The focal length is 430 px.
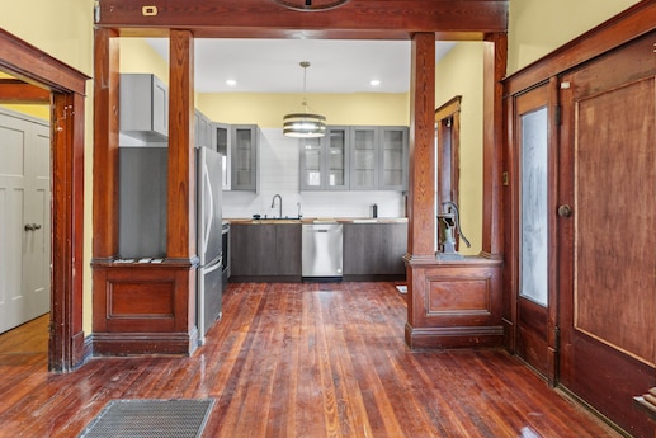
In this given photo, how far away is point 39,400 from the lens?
2.58 meters

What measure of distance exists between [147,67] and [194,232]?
7.32ft

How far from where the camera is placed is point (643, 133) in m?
2.20

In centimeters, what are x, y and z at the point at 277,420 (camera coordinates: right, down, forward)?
(-28, 112, 239)

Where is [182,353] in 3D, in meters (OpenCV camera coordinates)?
(-1.15, 1.06, 3.35)

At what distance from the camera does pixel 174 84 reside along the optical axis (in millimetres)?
3363

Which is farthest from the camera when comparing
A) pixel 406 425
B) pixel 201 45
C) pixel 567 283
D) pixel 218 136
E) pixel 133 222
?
pixel 218 136

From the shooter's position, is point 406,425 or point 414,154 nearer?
point 406,425

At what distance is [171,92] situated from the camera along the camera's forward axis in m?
3.36

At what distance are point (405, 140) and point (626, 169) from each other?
430 cm

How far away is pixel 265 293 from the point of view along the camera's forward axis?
543 centimetres

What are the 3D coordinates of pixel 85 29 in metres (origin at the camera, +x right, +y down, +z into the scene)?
(-1.84, -1.44, 3.15)

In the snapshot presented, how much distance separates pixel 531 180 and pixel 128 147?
318cm

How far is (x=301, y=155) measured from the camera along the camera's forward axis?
21.2 feet

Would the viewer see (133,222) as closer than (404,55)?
Yes

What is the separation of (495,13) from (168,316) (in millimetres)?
3594

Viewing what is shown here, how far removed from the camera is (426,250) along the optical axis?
357cm

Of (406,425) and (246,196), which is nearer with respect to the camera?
(406,425)

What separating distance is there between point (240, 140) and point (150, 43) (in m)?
2.03

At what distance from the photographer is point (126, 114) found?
3.50 meters

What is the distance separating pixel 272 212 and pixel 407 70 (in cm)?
290

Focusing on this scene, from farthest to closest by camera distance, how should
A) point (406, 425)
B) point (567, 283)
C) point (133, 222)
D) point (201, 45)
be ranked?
1. point (201, 45)
2. point (133, 222)
3. point (567, 283)
4. point (406, 425)

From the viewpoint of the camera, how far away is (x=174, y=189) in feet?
11.0
